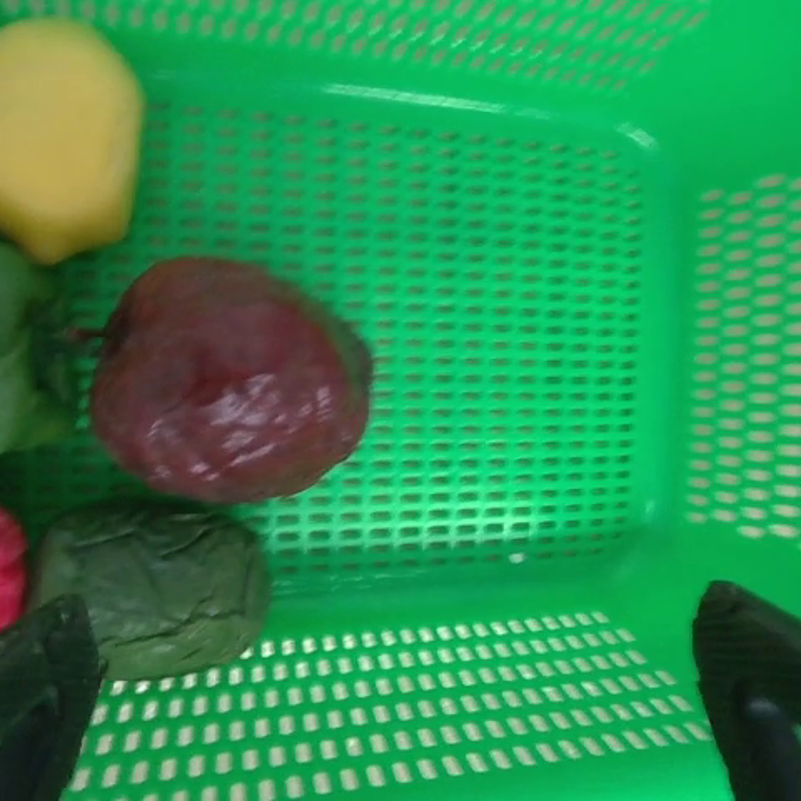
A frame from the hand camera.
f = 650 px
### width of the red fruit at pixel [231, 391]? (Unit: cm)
7.4 centimeters

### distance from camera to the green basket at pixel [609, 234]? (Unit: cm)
26.7 centimeters

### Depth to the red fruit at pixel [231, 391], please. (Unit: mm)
167 millimeters

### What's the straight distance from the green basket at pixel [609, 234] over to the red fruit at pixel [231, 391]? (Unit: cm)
17.9 centimeters

